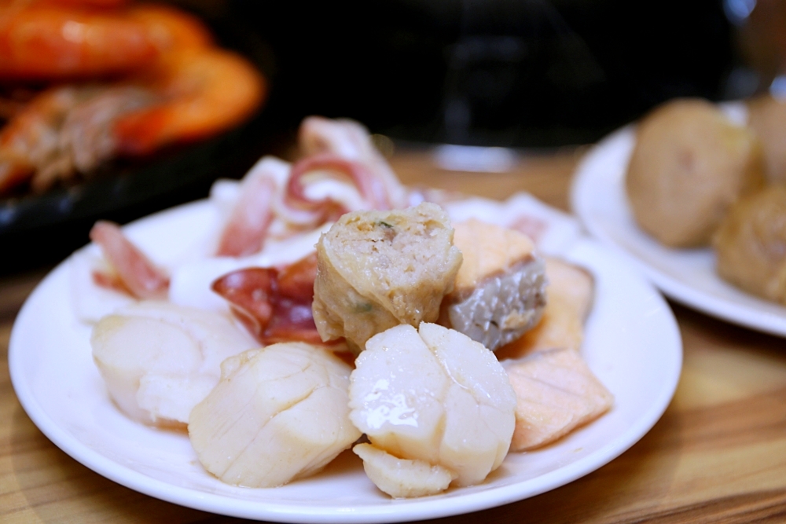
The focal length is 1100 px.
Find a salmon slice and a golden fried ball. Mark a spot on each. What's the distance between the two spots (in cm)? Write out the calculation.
Salmon slice: pixel (553, 397), depth ≈ 25.5 cm
Golden fried ball: pixel (690, 171), depth ≈ 34.8 cm
Offset across the image ≈ 8.2 cm
Depth offset = 34.8 - 25.5 = 9.3 cm
Total distance = √(offset across the image² + depth offset²) = √(8.2² + 9.3²) = 12.4 cm
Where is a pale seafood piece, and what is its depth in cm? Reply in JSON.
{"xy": [273, 416], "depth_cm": 23.4}
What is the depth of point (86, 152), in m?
0.383
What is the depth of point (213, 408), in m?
0.242
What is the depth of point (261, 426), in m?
0.234
